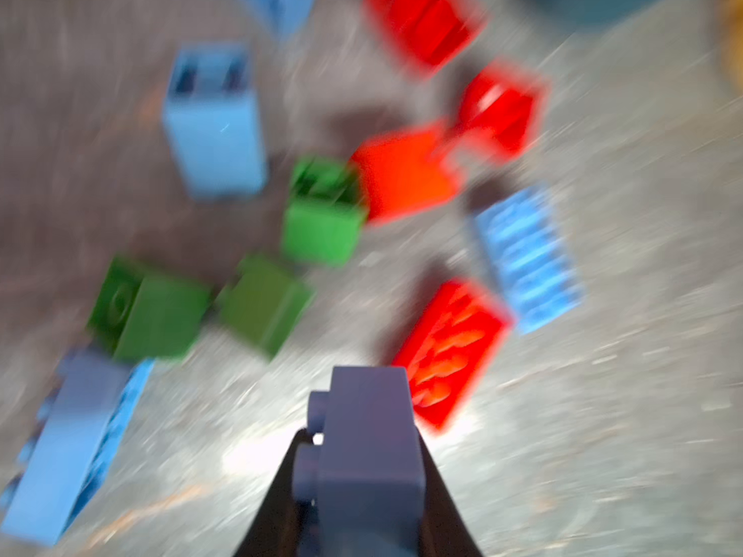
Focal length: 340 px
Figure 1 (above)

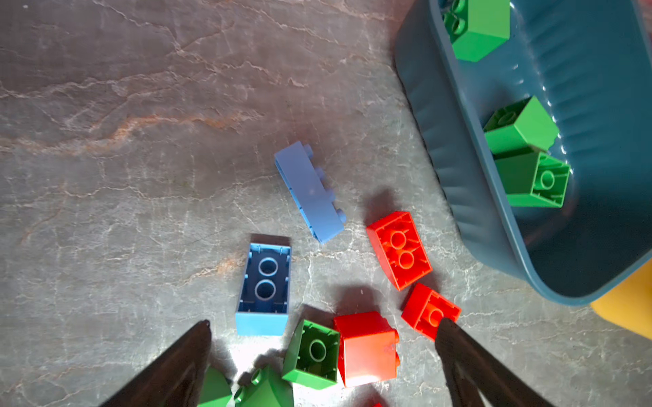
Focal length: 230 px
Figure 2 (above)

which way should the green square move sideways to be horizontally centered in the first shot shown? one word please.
right

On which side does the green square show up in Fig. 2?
right

